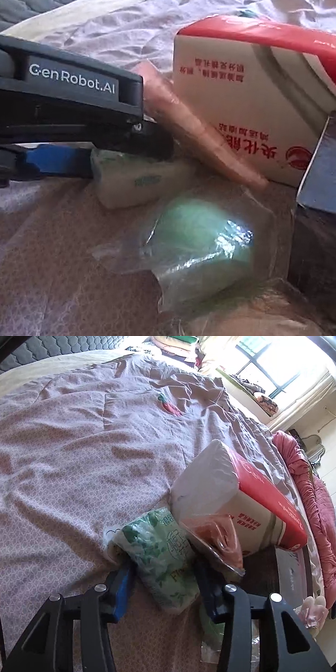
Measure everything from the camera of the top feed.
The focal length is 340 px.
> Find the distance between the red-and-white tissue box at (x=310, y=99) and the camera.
Depth: 16.2 cm.
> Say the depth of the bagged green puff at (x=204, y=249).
Its depth is about 12.9 cm.
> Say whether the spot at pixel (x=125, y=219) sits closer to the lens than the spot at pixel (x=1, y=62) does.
Nope
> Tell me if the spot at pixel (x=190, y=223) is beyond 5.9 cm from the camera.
Yep
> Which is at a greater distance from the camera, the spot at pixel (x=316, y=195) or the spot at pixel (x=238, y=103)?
The spot at pixel (x=238, y=103) is more distant.
